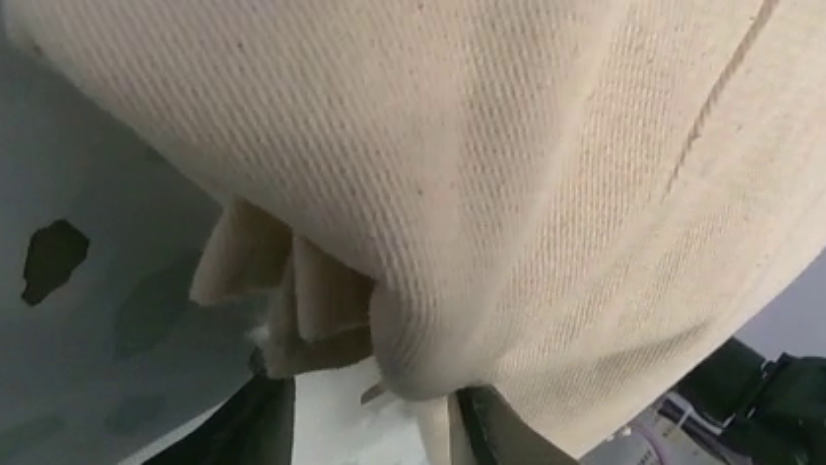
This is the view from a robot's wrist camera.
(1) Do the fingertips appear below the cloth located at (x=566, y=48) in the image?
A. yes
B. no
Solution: A
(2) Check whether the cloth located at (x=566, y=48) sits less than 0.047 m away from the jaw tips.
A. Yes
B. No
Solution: B
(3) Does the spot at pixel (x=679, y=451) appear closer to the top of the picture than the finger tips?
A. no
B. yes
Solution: A
